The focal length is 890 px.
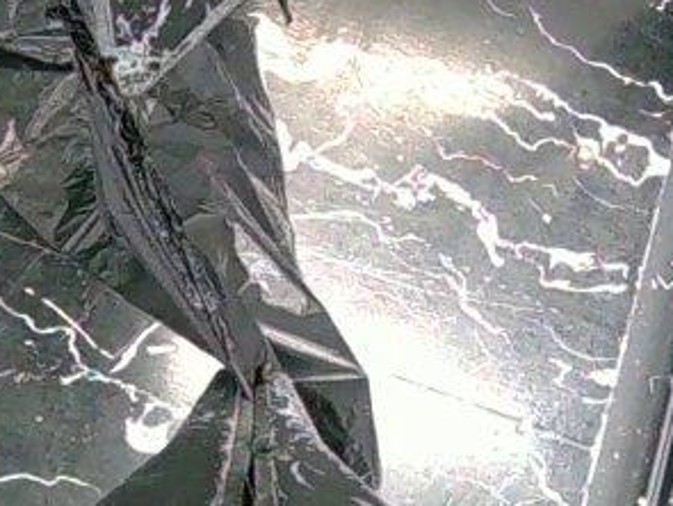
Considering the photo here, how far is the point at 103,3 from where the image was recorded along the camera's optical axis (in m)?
0.12

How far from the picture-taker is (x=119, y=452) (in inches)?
13.60

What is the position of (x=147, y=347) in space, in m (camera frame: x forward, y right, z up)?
(0.355, -0.077, -0.038)

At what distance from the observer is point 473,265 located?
40.2 centimetres

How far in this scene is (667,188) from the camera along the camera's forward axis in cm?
43.8

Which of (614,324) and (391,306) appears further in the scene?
(614,324)

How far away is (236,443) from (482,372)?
0.30m

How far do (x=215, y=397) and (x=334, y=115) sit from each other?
28.1 cm

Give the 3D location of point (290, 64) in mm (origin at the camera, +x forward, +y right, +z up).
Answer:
(390, -20, 82)

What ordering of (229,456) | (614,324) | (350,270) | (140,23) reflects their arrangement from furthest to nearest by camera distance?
(614,324) → (350,270) → (140,23) → (229,456)

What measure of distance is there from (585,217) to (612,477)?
0.12 m

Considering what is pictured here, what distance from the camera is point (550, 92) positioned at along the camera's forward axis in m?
0.43

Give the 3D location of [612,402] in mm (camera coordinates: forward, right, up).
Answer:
(420, 127, -69)

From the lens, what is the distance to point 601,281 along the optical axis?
42.0 cm

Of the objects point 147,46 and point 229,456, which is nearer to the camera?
point 229,456

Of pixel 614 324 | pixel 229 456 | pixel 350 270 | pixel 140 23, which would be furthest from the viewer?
pixel 614 324

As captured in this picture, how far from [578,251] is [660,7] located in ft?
0.43

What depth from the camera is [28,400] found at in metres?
0.34

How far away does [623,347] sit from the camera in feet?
1.38

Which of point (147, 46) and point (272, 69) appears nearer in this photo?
point (147, 46)

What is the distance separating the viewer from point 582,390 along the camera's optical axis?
1.339 feet

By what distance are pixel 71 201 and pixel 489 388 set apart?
196mm

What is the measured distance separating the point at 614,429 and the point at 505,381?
6.2cm
